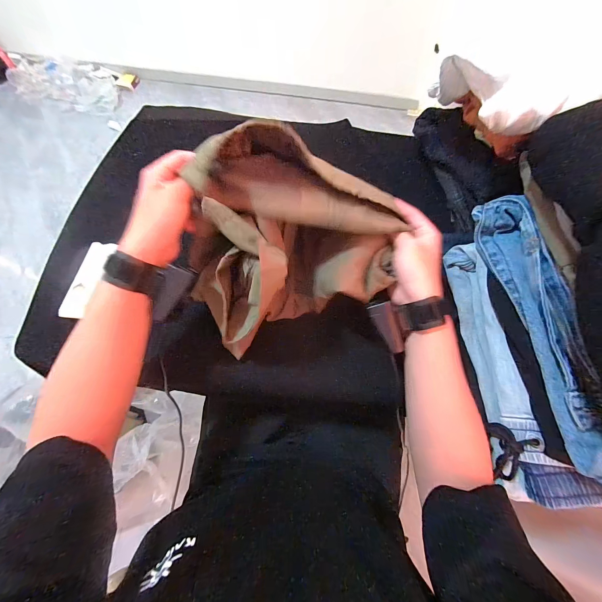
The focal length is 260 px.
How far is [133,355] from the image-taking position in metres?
0.31

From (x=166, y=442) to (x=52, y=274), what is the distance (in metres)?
0.64

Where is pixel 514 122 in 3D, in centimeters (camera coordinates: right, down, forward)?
(24.8, -20.8, 30.5)

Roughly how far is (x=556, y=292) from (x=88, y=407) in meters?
0.53

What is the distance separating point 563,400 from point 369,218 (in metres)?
0.29

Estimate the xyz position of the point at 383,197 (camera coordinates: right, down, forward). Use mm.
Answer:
(106, -134, 338)

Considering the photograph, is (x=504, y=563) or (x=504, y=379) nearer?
(x=504, y=563)

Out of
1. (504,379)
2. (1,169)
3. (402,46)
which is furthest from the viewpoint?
(402,46)

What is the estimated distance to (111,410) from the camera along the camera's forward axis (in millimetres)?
293

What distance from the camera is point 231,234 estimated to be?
0.29 metres

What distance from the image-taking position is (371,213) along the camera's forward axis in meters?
0.33

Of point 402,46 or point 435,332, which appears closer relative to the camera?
point 435,332

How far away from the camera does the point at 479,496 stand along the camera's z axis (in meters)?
0.27

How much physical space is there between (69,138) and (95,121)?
0.645 ft

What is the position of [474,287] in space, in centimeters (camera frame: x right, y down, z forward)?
(25.3, -1.9, 38.1)

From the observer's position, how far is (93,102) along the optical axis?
1.73 m

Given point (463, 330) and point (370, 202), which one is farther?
point (463, 330)

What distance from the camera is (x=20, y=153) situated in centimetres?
136.2

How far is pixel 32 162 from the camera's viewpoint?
1.43 meters

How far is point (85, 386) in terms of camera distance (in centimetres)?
27.8

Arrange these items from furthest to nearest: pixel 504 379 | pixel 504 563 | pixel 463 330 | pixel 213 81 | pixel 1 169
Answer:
pixel 213 81 → pixel 1 169 → pixel 463 330 → pixel 504 379 → pixel 504 563

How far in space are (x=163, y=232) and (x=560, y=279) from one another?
0.45m

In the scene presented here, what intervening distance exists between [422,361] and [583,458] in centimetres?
16.8
